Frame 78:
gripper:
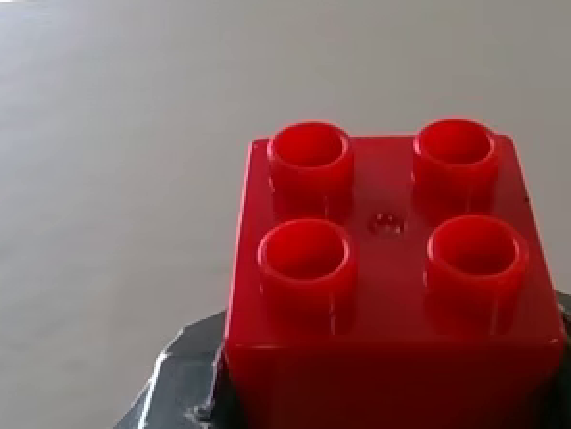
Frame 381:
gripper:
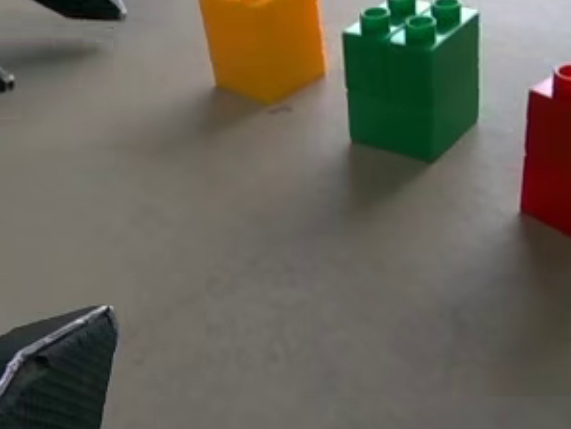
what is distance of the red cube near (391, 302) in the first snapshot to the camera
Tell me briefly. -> 7.1 cm or so.
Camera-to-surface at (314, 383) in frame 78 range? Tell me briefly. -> Approximately 7.1 cm.
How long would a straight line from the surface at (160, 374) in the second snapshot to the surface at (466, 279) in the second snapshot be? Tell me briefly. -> About 7.9 cm apart.
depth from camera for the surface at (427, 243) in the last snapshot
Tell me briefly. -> Roughly 20.6 cm from the viewpoint.
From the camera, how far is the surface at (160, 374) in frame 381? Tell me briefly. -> Approximately 18.1 cm.
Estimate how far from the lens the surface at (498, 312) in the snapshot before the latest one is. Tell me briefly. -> The depth is 6.7 cm.
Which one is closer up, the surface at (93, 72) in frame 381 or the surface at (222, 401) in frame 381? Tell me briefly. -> The nearer one is the surface at (222, 401) in frame 381.
